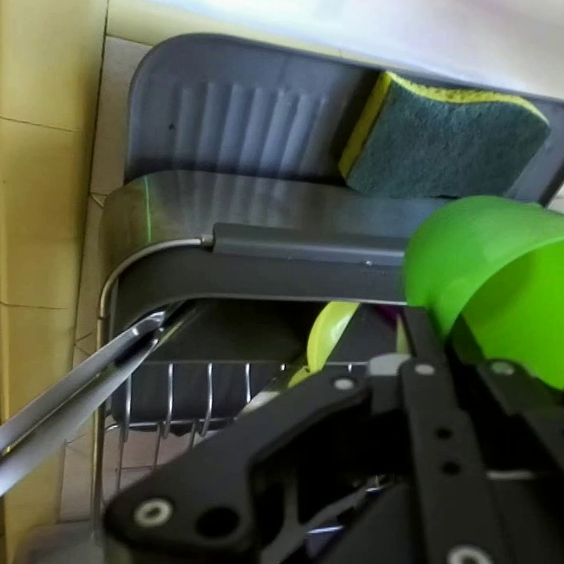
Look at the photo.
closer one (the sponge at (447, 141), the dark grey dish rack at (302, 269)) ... dark grey dish rack
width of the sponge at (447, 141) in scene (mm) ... 69
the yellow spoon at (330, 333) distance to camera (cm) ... 30.4
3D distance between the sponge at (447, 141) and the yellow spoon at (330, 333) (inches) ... 5.5
